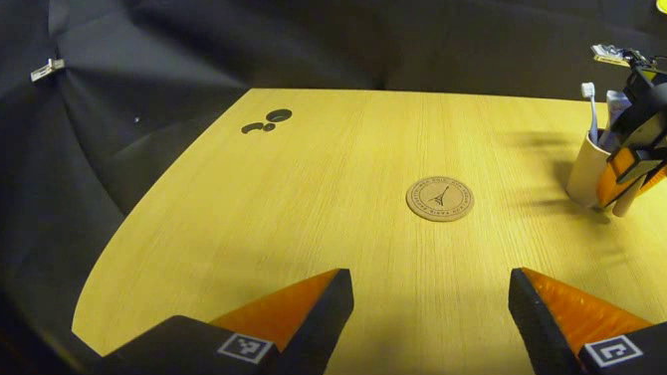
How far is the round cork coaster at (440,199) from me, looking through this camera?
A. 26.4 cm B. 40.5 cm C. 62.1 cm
B. 40.5 cm
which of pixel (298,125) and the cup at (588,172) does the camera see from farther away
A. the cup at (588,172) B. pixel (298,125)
B. pixel (298,125)
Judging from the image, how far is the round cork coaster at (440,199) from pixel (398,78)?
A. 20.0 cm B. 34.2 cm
B. 34.2 cm
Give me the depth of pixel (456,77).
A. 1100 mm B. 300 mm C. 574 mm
C. 574 mm
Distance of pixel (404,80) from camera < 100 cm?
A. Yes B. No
A. Yes
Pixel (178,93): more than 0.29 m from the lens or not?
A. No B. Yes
B. Yes
